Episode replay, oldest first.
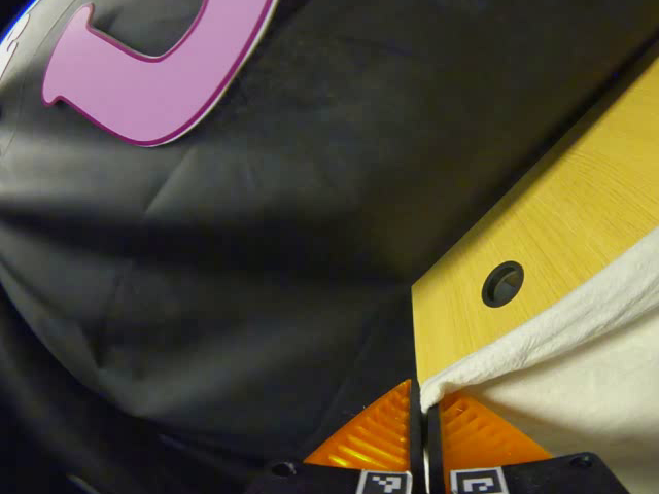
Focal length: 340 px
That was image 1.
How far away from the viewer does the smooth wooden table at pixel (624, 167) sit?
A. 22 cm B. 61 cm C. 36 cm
A. 22 cm
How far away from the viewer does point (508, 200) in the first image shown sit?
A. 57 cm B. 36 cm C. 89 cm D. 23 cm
B. 36 cm
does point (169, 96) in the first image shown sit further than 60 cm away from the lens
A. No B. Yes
A. No
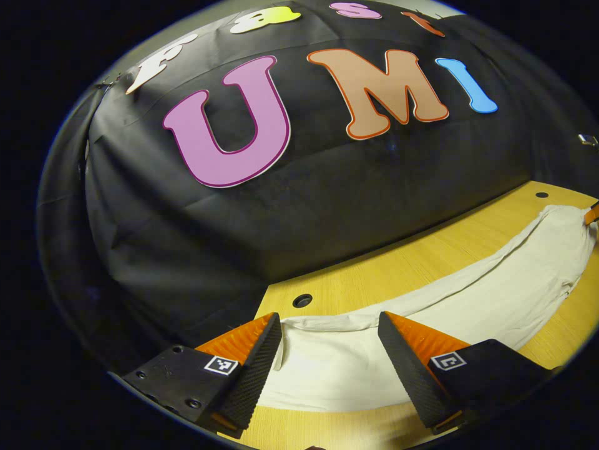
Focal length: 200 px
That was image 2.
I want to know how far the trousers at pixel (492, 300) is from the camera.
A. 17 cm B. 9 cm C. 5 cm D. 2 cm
A. 17 cm
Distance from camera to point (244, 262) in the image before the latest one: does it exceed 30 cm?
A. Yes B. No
A. Yes
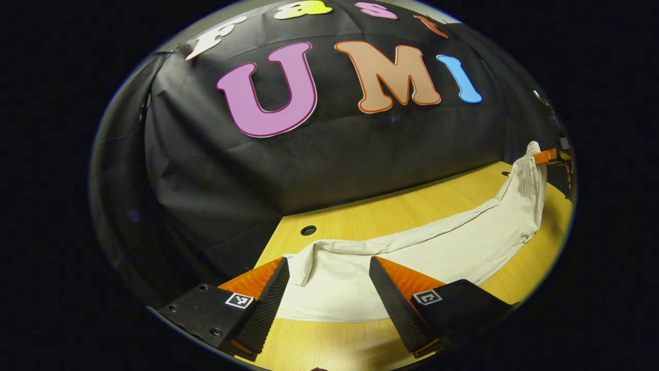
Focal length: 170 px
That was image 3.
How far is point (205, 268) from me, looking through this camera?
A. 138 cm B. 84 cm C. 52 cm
C. 52 cm
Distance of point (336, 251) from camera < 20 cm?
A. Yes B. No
B. No
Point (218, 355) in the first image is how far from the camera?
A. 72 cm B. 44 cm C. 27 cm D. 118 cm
B. 44 cm
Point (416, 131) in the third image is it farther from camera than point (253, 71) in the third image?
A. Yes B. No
A. Yes
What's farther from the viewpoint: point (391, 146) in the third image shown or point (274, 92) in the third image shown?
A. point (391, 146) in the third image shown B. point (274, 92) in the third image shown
A. point (391, 146) in the third image shown
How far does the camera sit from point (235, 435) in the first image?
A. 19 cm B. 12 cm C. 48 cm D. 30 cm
C. 48 cm
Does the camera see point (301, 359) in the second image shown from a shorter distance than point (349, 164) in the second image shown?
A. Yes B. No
A. Yes
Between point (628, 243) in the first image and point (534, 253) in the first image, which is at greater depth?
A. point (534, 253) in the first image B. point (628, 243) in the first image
A. point (534, 253) in the first image
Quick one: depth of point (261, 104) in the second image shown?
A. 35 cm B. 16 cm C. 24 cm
A. 35 cm
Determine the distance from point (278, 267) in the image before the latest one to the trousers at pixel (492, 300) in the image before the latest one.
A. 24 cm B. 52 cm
B. 52 cm
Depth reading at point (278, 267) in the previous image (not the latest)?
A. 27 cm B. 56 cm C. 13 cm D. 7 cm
B. 56 cm
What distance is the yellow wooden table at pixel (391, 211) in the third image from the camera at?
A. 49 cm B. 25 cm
A. 49 cm
